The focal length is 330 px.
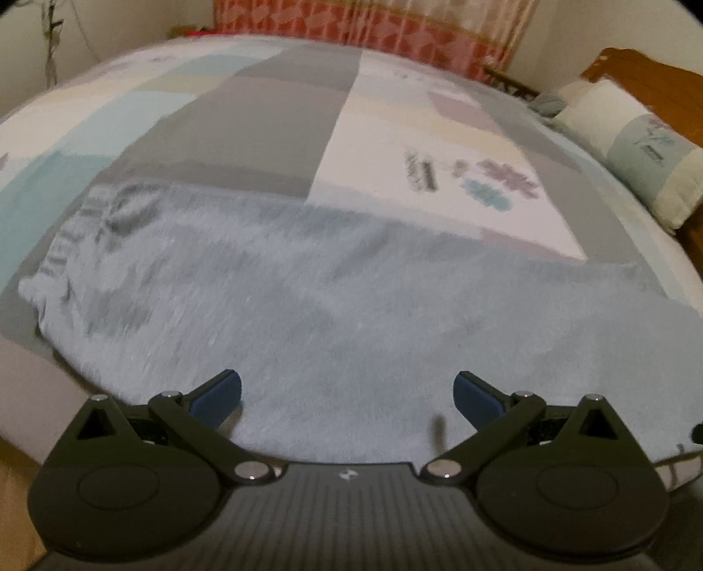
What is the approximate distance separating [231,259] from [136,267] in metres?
0.068

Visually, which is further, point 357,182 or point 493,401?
point 357,182

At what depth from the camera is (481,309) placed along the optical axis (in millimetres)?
228

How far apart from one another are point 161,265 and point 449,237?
0.226 metres

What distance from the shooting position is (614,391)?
20.4cm

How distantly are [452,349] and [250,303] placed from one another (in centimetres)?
12.9

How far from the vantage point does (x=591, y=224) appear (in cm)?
41.8

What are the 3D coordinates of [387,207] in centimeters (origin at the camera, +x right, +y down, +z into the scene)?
(3.5, -8.2, 29.4)

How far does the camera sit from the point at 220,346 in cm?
17.1

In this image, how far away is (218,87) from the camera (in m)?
0.456

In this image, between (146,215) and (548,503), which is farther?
(146,215)

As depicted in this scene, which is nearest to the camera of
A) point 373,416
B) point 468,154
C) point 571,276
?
point 373,416

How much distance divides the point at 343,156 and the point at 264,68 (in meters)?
0.449

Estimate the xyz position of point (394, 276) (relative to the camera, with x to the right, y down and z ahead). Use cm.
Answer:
(3.2, -1.4, 22.9)

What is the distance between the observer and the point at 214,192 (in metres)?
0.246

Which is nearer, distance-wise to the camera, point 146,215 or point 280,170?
point 146,215

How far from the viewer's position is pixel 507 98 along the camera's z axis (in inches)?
43.70

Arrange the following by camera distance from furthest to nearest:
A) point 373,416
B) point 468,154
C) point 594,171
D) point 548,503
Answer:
1. point 594,171
2. point 468,154
3. point 373,416
4. point 548,503

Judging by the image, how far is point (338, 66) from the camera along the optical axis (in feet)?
2.282

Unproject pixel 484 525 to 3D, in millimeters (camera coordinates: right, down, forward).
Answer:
(23, 39, 43)

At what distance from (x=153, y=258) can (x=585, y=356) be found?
34.2 cm

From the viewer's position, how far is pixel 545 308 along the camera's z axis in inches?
9.72

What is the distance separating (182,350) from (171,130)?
0.319m
